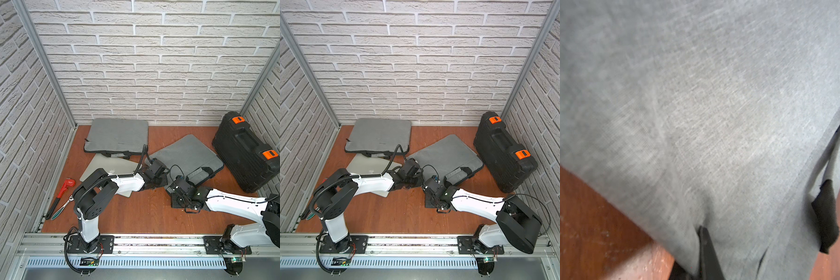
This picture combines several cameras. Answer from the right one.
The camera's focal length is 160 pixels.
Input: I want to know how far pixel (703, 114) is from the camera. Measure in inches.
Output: roughly 3.2 in
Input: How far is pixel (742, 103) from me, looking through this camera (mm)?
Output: roughly 93 mm
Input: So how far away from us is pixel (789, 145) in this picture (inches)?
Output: roughly 4.7 in
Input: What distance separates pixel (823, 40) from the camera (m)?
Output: roughly 0.138 m
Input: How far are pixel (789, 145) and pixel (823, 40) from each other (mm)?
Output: roughly 95 mm
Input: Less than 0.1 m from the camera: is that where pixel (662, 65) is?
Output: yes
